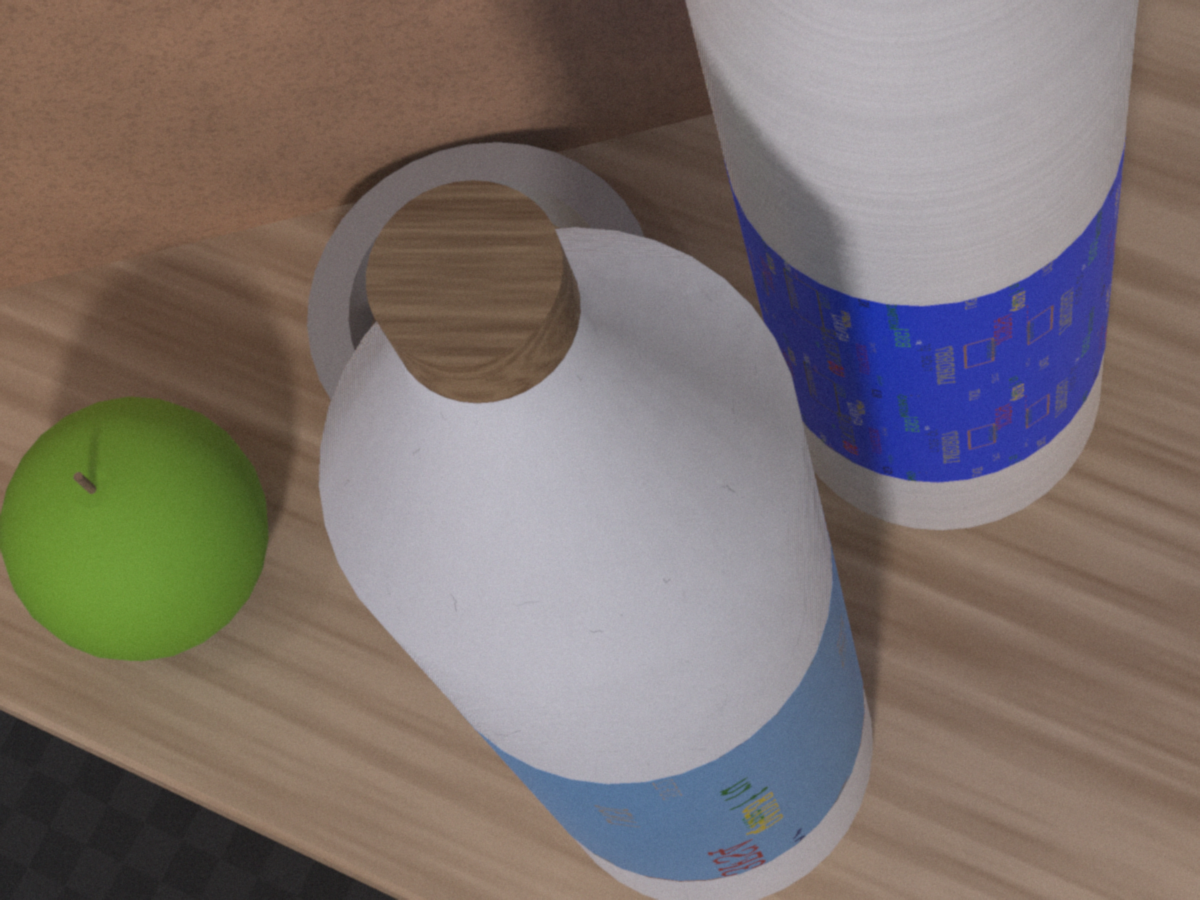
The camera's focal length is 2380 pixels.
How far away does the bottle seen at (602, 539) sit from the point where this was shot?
0.390 m
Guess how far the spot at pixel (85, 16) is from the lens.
0.602 m
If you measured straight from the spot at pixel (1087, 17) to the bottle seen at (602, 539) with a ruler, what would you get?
0.135 m
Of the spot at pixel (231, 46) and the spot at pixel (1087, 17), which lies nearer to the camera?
The spot at pixel (1087, 17)
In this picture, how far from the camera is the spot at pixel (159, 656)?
0.646 m
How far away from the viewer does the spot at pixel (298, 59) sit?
0.638 m
